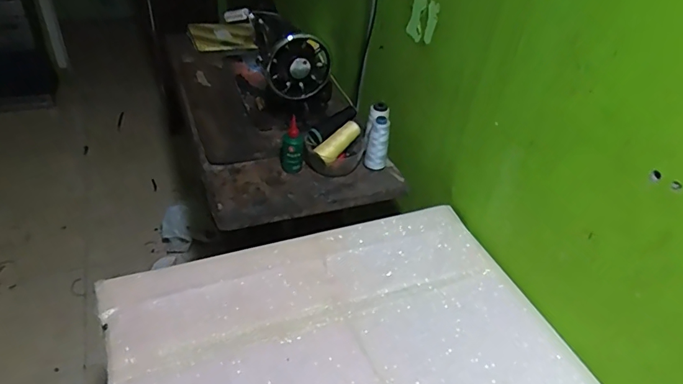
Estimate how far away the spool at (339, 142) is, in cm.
94.6
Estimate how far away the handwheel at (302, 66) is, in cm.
94.4
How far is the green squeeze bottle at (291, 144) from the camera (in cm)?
92.5
